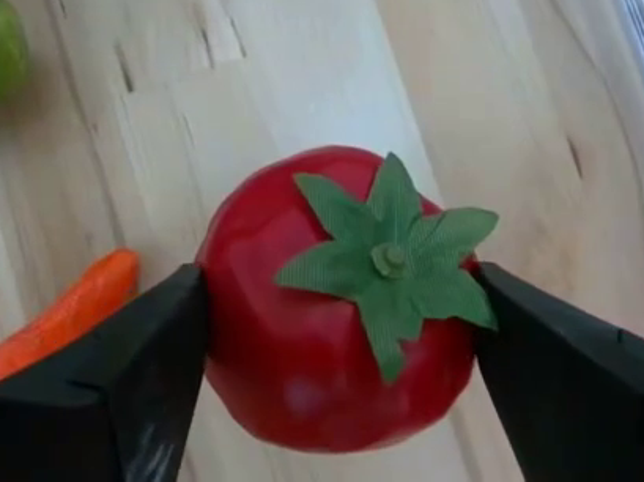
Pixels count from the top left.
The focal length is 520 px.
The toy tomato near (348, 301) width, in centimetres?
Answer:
Roughly 5.0 cm.
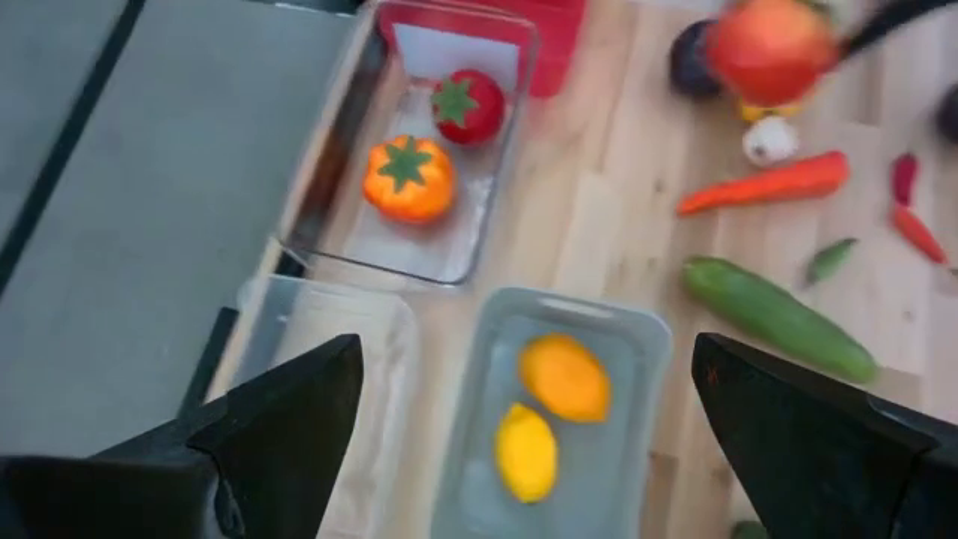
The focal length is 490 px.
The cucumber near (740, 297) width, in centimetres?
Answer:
Roughly 4.0 cm.
